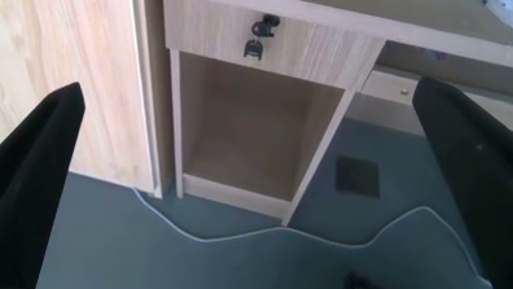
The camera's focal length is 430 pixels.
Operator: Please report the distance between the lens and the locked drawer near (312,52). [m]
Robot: 0.552 m
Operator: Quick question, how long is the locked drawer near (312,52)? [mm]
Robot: 274 mm
